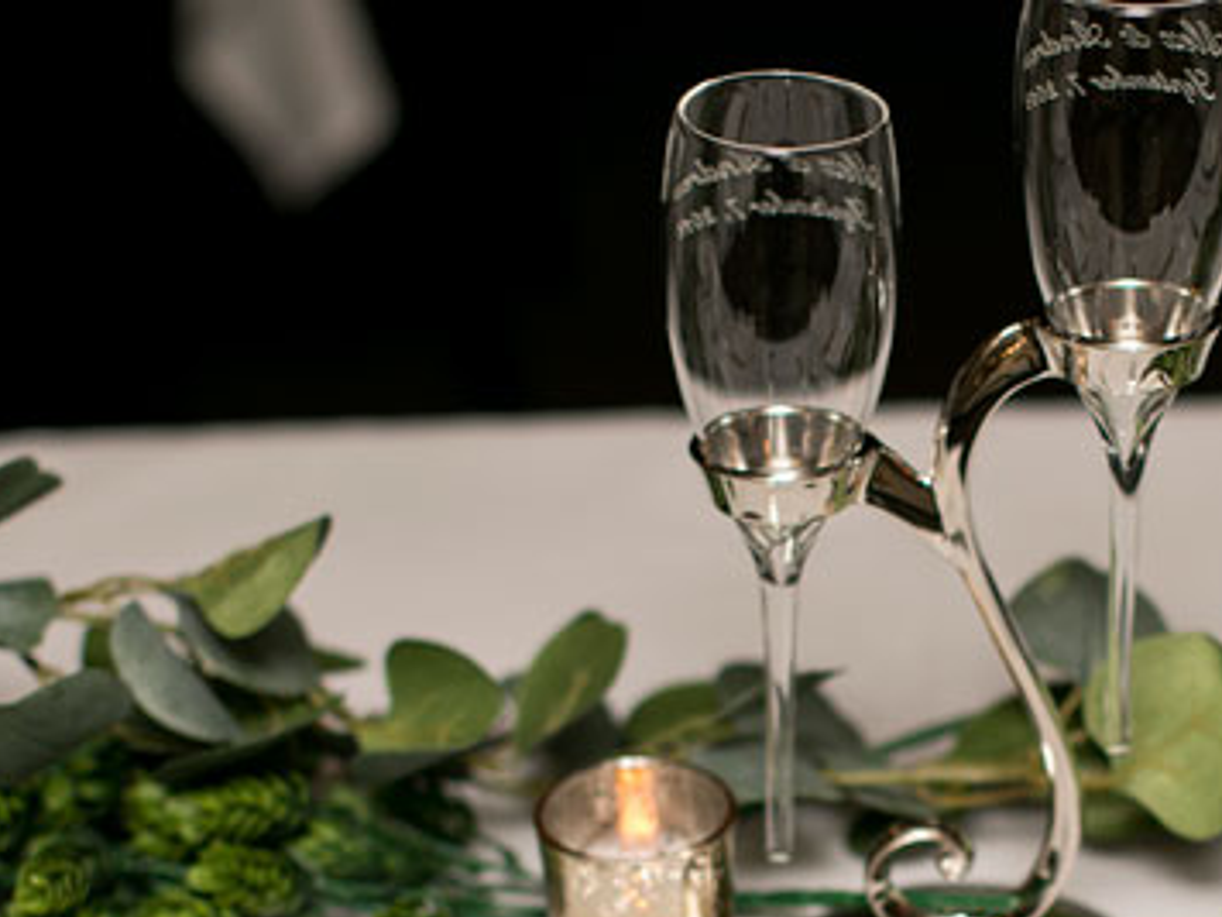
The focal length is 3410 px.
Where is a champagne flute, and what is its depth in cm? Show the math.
Pixel: (780, 324)
Edges: (780, 70), (780, 860)
Apparent span = 860 − 70 = 790 px
Physical span ≈ 23.0 cm
Distance = focal length × physical span / apparent span = 3410 × 23.0 / 790 = 99.3 cm
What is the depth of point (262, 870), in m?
1.177
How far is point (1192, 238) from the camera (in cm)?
103.8
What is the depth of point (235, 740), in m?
1.191
